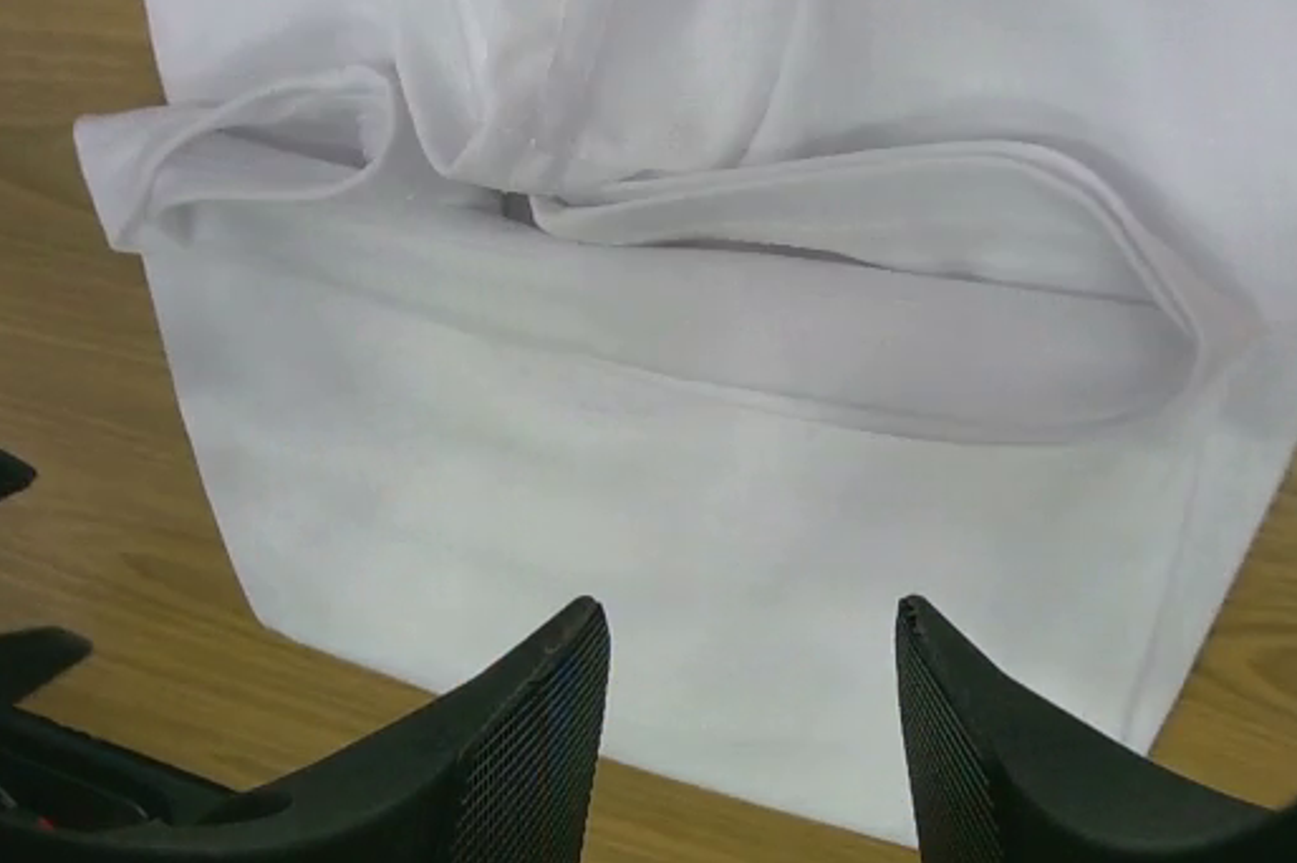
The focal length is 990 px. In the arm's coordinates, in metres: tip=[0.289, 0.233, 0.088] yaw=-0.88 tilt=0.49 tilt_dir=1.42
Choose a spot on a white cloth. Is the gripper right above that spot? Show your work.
White cloth: pixel (944, 243)
Where the gripper would land: (869, 425)
Gap right in the picture ≈ 0.014 m
Gap up in the picture ≈ 0.039 m
Picture right, in the arm's axes = (cos(yaw), sin(yaw)) = (cos(-0.88), sin(-0.88)) = (0.637, -0.771)
Picture up, in the arm's axes = (-sin(yaw), cos(yaw)) = (0.771, 0.637)
Move = gap right · picture right + gap up · picture up = 0.014 · (0.637, -0.771) + 0.039 · (0.771, 0.637) = (0.039, 0.014) m
Goal = tip + move = (0.289, 0.233) + (0.039, 0.014) = (0.328, 0.247) m
Distance to move = √(0.039² + 0.014²) = 0.041 m
Lined up (within 0.02 m)? 0.041 ≥ 0.02, so no
